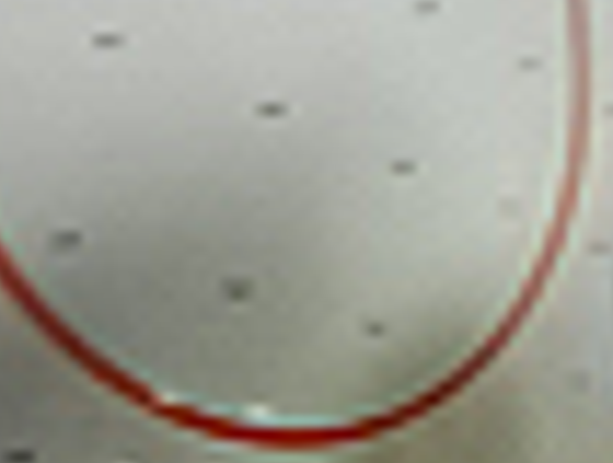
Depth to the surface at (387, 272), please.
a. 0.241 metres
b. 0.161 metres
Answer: b
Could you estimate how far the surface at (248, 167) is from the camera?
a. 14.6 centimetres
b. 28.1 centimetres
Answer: a
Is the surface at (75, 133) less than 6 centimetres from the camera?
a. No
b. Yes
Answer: a
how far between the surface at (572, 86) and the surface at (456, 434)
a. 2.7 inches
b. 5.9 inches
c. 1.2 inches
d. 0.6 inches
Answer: a
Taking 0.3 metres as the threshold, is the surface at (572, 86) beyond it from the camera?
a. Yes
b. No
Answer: b
